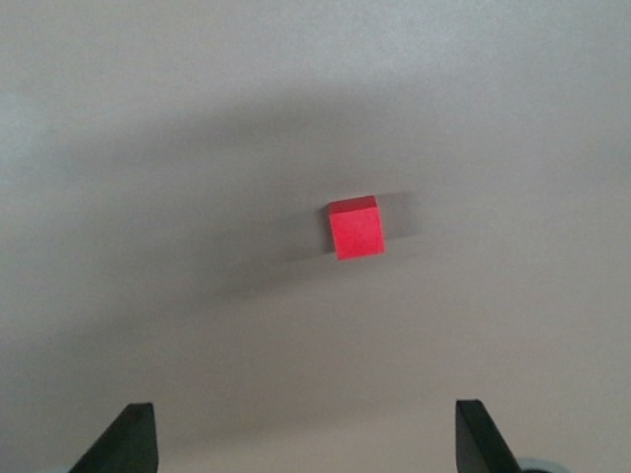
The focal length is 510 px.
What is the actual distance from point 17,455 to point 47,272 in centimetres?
18.9

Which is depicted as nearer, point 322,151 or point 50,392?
point 322,151

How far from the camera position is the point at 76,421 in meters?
0.46

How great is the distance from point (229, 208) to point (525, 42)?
0.25m

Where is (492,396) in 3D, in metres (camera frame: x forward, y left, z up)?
(0.438, -0.155, -0.139)

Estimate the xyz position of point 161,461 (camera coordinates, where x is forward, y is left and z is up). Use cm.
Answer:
(47.5, 14.1, -20.6)

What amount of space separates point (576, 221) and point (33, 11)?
0.43 m

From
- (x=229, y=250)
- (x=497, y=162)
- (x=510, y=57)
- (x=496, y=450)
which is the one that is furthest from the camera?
(x=229, y=250)

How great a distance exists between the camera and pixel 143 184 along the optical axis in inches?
15.50

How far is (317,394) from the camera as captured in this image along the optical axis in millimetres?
445

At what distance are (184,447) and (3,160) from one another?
0.935 feet

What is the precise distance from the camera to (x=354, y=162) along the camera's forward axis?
38.0 centimetres

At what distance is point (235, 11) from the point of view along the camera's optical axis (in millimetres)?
351

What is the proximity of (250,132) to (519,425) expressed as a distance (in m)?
0.34

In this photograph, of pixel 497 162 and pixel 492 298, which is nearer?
pixel 497 162

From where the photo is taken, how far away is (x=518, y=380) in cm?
43.2

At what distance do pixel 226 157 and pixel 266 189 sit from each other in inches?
1.50

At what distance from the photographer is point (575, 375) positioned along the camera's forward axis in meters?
0.43

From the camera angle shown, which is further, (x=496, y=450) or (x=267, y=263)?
(x=267, y=263)

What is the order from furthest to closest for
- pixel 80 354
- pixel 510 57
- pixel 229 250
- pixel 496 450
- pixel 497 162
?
pixel 80 354, pixel 229 250, pixel 497 162, pixel 510 57, pixel 496 450

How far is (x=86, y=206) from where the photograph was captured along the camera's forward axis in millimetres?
401

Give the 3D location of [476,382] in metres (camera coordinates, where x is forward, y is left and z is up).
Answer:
(0.435, -0.139, -0.127)

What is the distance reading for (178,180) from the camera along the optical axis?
1.284ft
